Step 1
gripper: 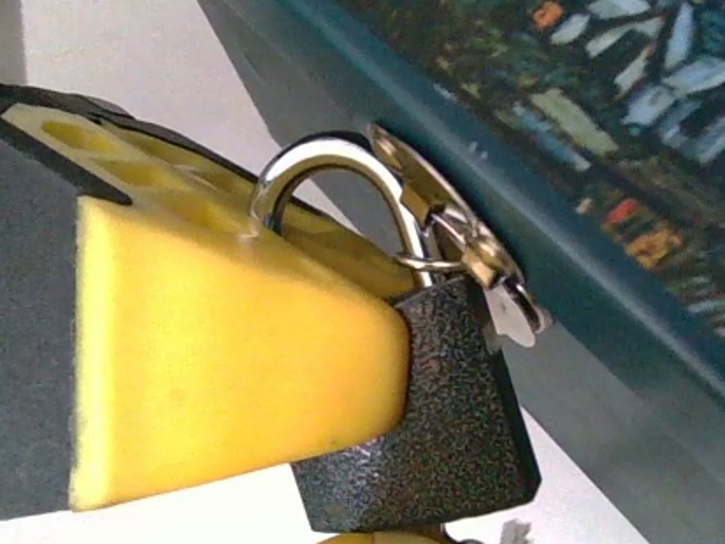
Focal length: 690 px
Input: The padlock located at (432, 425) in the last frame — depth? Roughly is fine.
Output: The image puts the padlock located at (432, 425) in the last frame at a depth of 8 centimeters.
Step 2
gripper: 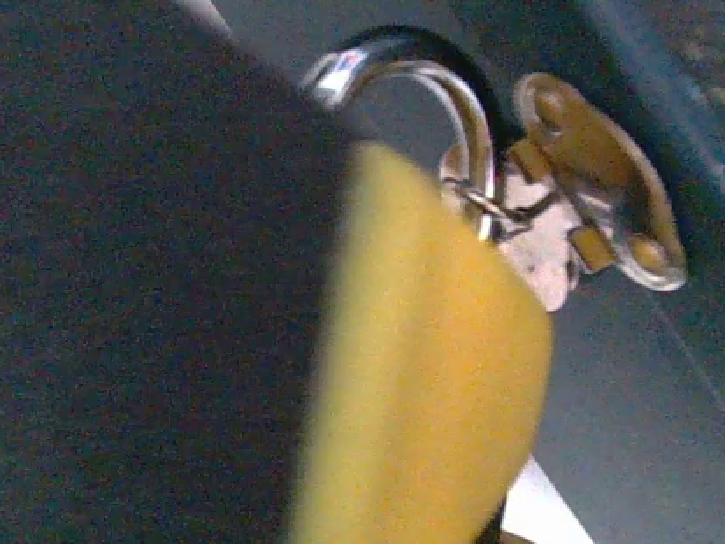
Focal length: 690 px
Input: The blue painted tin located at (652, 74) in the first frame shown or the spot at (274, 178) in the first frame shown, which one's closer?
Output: In the comparison between the spot at (274, 178) in the first frame shown and the blue painted tin located at (652, 74) in the first frame shown, the closer to the camera is the blue painted tin located at (652, 74) in the first frame shown.
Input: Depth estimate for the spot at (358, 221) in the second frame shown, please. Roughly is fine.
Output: The spot at (358, 221) in the second frame shown appears at a camera distance of 4 centimeters.
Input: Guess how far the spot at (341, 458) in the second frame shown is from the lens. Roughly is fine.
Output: The camera sees the spot at (341, 458) in the second frame shown at a depth of 4 centimeters.
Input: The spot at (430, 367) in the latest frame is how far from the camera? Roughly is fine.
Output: The depth of the spot at (430, 367) in the latest frame is 4 centimeters.
